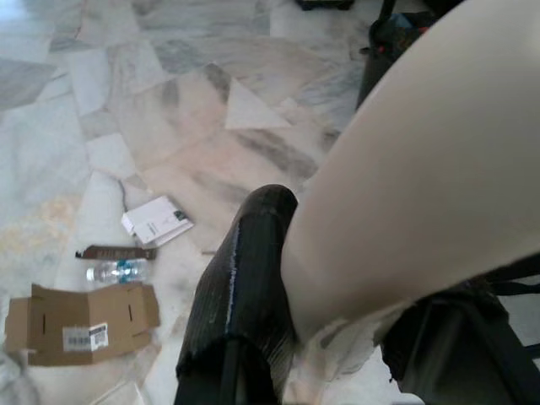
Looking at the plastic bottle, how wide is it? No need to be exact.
49 mm
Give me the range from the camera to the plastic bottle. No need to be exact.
790 mm
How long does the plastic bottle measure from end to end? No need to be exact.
137 mm
